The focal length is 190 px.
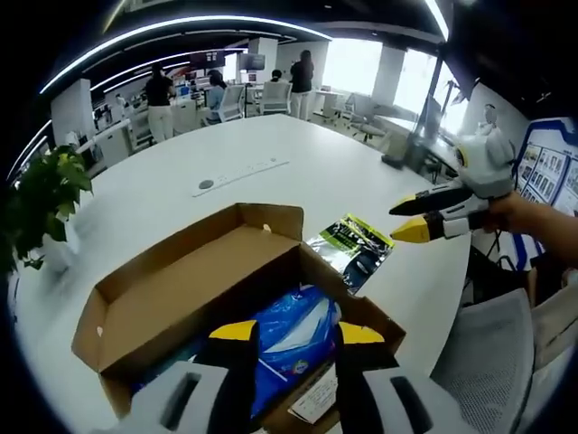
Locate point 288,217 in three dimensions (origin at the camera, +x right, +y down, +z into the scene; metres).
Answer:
(-0.011, -0.022, 0.230)

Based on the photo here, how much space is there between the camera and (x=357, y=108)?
251.8 centimetres

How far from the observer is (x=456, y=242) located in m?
0.385

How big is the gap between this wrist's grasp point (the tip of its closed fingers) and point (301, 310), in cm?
9.1

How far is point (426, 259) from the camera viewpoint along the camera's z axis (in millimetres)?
332

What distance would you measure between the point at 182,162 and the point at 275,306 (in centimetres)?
56.1

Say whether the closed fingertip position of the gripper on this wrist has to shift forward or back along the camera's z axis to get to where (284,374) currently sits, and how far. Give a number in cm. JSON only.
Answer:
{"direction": "forward", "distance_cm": 2.7}

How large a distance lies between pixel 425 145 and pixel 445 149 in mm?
300

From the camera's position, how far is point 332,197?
0.434 metres

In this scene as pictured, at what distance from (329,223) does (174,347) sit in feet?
1.081

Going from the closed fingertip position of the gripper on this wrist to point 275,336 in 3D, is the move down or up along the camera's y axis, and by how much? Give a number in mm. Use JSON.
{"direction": "down", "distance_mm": 56}

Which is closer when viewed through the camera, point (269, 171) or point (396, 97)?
point (269, 171)

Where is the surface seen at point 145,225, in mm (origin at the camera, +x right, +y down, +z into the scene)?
(-331, -22, 318)

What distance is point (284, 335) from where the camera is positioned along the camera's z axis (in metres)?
0.181

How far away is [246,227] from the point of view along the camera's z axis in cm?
30.7

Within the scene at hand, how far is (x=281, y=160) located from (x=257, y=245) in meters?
0.388

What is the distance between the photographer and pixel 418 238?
0.597 ft

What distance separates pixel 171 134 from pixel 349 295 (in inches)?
112.25

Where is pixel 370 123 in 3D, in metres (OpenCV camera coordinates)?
(1.077, -1.655, 2.307)

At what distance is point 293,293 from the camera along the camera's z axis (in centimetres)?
22.9

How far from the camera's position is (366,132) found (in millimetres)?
2273

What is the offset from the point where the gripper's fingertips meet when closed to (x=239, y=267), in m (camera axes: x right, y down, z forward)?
(-0.059, -0.017, 0.071)

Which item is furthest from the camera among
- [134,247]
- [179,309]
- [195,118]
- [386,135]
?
[195,118]

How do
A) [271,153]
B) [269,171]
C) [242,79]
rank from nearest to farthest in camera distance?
[269,171]
[271,153]
[242,79]

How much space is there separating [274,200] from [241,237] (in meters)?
0.157

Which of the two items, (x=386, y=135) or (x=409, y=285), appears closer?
(x=409, y=285)
